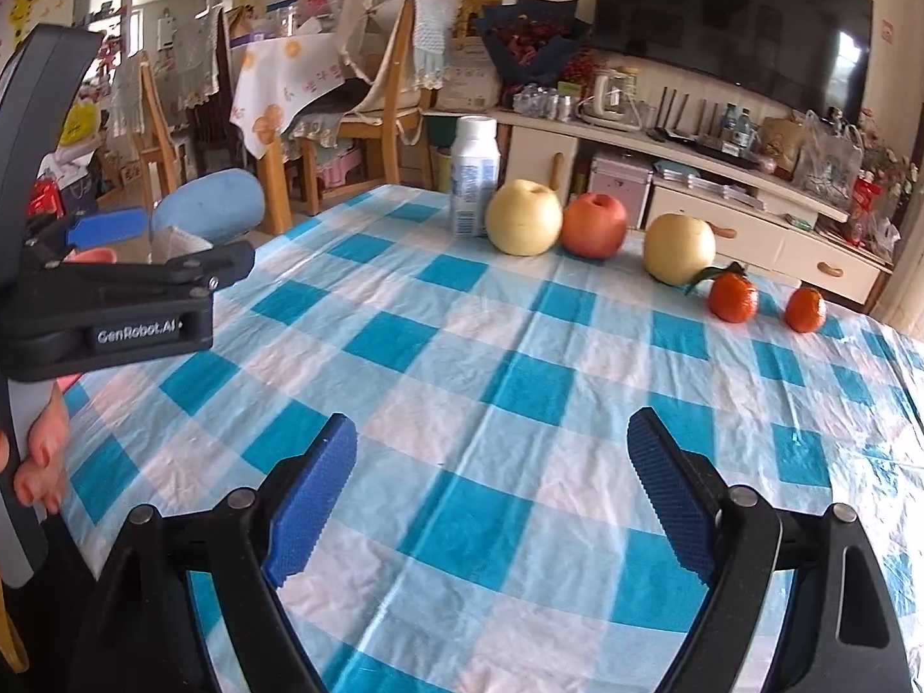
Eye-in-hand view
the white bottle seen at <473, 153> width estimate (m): 0.050
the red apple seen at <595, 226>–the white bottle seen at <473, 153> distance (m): 0.149
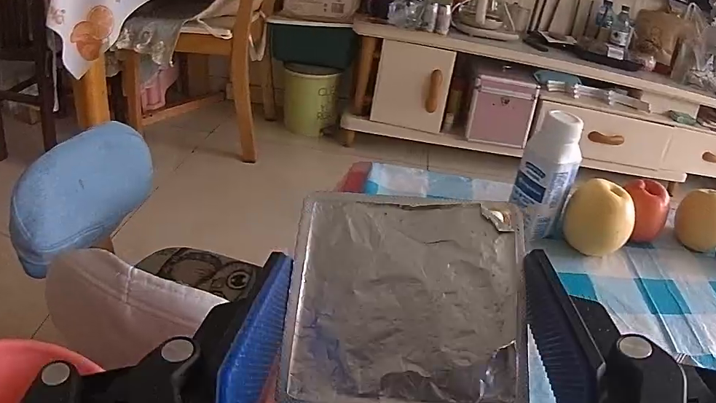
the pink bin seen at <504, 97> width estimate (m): 0.215
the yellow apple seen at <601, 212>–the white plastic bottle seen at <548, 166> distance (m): 0.075
